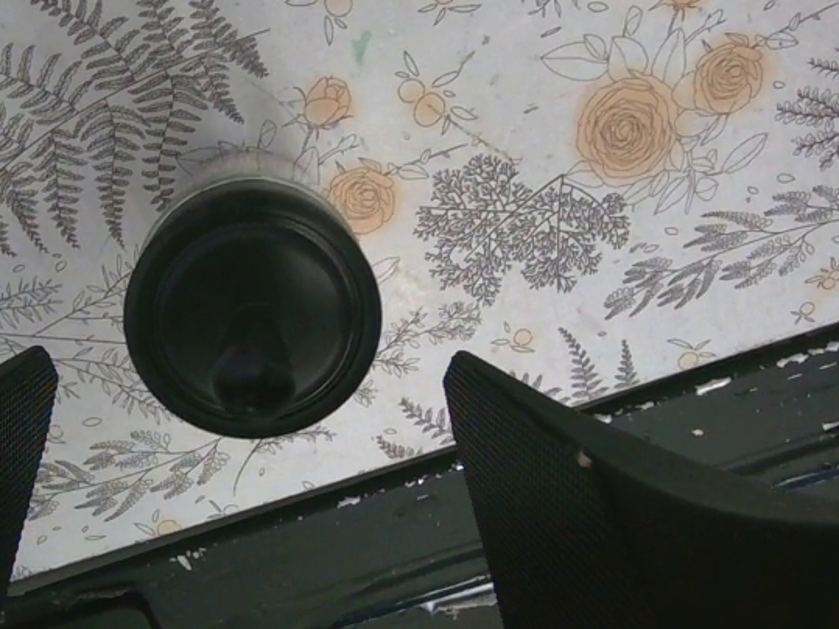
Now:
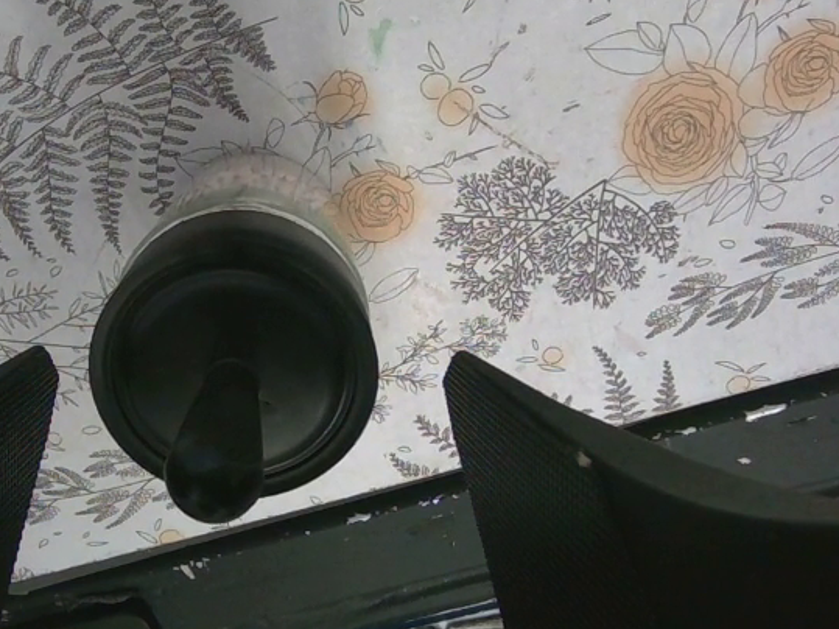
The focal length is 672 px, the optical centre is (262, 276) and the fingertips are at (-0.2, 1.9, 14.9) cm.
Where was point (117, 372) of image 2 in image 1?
[146, 323]
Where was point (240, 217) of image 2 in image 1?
[254, 184]
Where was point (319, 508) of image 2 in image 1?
[310, 494]
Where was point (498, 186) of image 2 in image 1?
[469, 180]
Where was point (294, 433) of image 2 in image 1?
[309, 373]
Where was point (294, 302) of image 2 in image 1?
[308, 251]
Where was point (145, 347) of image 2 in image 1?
[176, 293]
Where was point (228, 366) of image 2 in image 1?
[251, 309]
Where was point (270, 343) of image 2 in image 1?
[286, 293]
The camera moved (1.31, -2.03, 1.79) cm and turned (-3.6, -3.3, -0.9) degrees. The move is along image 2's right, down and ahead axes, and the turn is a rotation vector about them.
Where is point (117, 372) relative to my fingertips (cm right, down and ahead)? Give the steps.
Same point in image 1: (146, 323)
Lens distortion: small
Corrected for the turn = (146, 323) rotated by (3.6, 3.3, 0.9) degrees = (185, 279)
Disparity in y = 279 - 372 = -93 px
Pixels from centre = 279 - 276 = 3 px
Depth = (focal length * move down - pixels from centre * move ahead) / disparity = (672 * (-2.03) - 3 * 1.79) / (-93) = (-1364.16 - 5.37) / (-93) = -1369.53 / (-93) = 14.7 cm
Right of the camera = (x - centre x) * depth / focal length = (117 - 262) * 14.7 / 672 = -3.2 cm
Down from the camera = (y - centre y) * depth / focal length = (372 - 276) * 14.7 / 672 = 2.1 cm
From the fingertips = (right, down, depth) - fingertips = (-3.2, 2.1, 14.7) - (-0.2, 1.9, 14.9) = (-3.0, 0.2, -0.2) cm
Would closing now pinch that exact spot? maybe
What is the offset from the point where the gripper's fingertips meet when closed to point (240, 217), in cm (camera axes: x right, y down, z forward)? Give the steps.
Same point in image 1: (254, 184)
Lens distortion: small
Corrected for the turn = (254, 184) rotated by (3.6, 3.3, 0.9) degrees = (295, 141)
Disparity in y = 141 - 217 = -76 px
Pixels from centre = 141 - 276 = -135 px
Depth = (focal length * move down - pixels from centre * move ahead) / disparity = (672 * (-2.03) - (-135) * 1.79) / (-76) = (-1364.16 - (-241.65)) / (-76) = -1122.51 / (-76) = 14.8 cm
Right of the camera = (x - centre x) * depth / focal length = (240 - 262) * 14.8 / 672 = -0.5 cm
Down from the camera = (y - centre y) * depth / focal length = (217 - 276) * 14.8 / 672 = -1.3 cm
From the fingertips = (right, down, depth) - fingertips = (-0.5, -1.3, 14.8) - (-0.2, 1.9, 14.9) = (-0.3, -3.2, -0.1) cm
Would closing now pinch that exact spot? no
